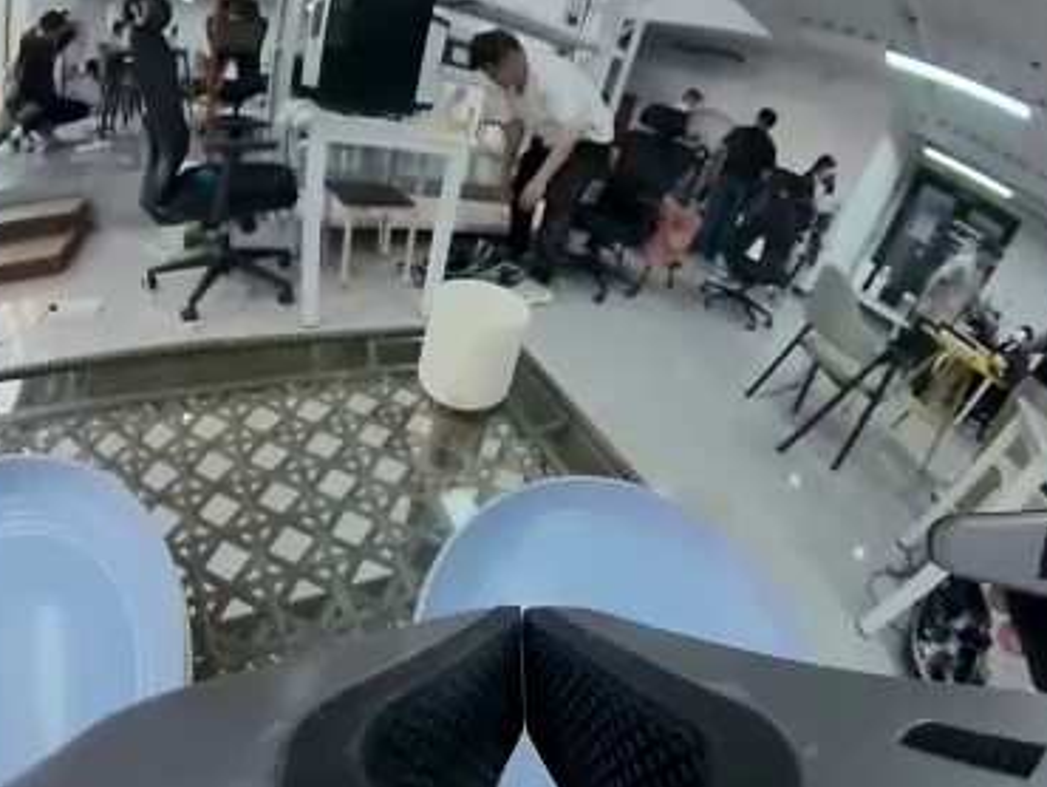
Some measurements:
(1) Do you know how wide the cup at (476, 341) is?
Solution: about 7.8 cm
(2) Please report the distance between the lens and the cup at (476, 341).
Solution: about 33.8 cm
